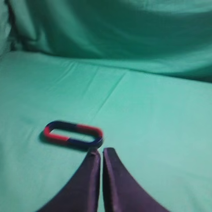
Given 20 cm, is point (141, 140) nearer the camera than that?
no

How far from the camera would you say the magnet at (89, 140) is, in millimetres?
560 mm from the camera.

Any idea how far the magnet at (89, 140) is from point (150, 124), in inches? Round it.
7 in or so.

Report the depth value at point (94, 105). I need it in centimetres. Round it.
Point (94, 105) sits about 68 cm away.

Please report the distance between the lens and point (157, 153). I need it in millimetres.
It's 514 mm away.

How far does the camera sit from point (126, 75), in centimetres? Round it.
Maybe 80 cm.

